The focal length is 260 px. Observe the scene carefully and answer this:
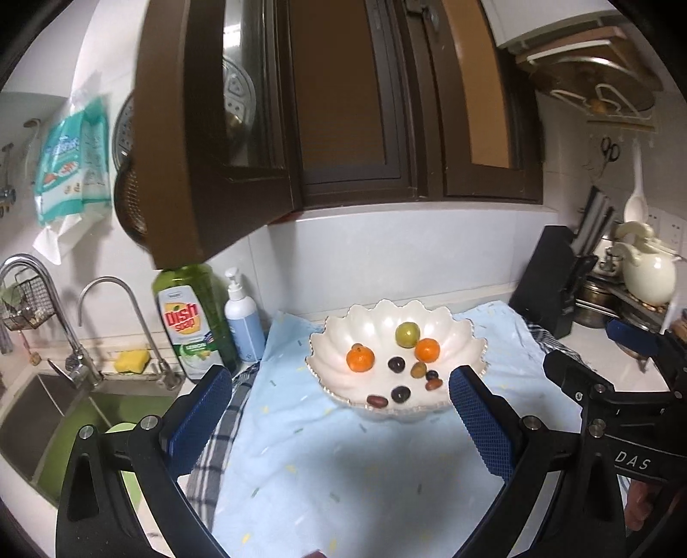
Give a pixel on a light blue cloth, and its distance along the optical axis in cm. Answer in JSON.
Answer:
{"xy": [344, 464], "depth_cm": 28.0}

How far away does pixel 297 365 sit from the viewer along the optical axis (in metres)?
0.47

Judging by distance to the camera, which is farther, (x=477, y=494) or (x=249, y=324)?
(x=249, y=324)

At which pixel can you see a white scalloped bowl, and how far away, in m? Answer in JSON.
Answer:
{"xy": [455, 326], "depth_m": 0.448}

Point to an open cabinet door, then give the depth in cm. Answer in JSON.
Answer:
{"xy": [180, 129], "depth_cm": 13.7}

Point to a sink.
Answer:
(65,412)

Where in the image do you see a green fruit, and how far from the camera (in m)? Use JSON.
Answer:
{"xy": [407, 334], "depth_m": 0.464}

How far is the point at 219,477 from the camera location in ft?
0.83

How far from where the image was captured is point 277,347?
0.49 meters

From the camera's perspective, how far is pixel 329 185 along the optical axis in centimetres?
58.0

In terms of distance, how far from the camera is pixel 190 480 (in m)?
0.24

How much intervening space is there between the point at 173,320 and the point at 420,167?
1.948 ft

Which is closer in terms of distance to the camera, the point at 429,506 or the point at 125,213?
the point at 429,506

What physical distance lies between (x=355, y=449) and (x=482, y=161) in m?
0.66

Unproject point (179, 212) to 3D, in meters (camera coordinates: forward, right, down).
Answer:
(0.163, -0.119, -0.059)

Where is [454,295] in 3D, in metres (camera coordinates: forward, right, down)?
(0.566, 0.262, 0.008)

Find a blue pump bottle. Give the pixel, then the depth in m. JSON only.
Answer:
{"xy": [243, 318], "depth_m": 0.435}

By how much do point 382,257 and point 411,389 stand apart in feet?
0.83

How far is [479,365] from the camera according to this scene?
0.34 meters

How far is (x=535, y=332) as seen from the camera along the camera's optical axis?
1.509 ft

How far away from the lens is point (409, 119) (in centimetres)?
51.2

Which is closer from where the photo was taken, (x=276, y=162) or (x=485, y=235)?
(x=276, y=162)

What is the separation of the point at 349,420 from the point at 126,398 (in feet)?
1.63
